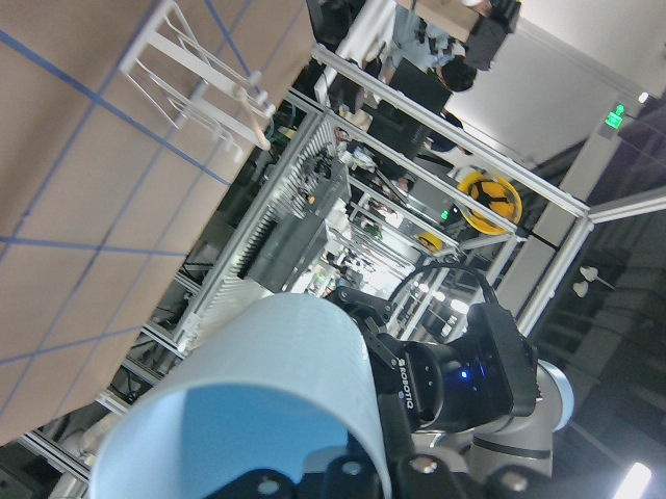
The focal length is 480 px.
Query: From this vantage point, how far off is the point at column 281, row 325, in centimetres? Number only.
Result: 15
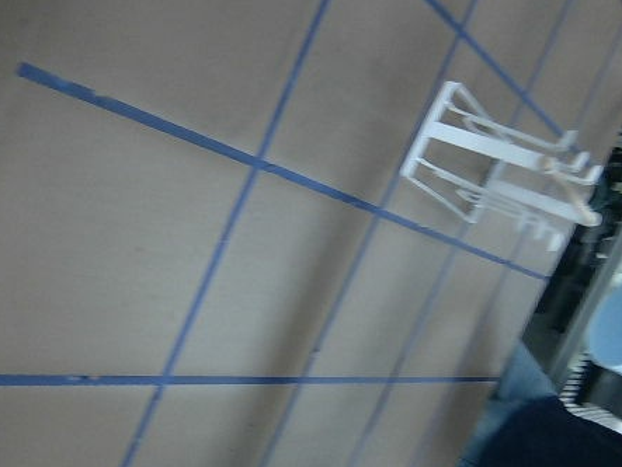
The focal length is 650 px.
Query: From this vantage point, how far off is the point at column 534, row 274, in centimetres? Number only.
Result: 132
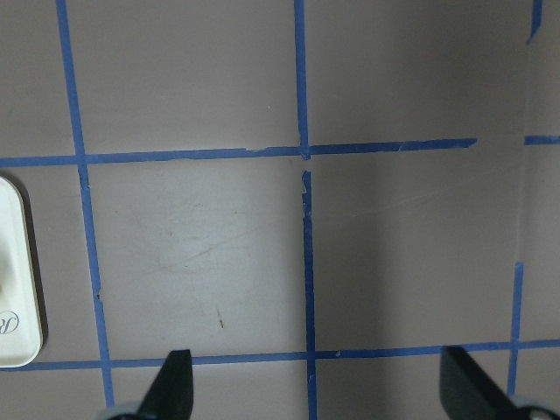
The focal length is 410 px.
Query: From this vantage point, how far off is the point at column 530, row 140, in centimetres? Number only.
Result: 44
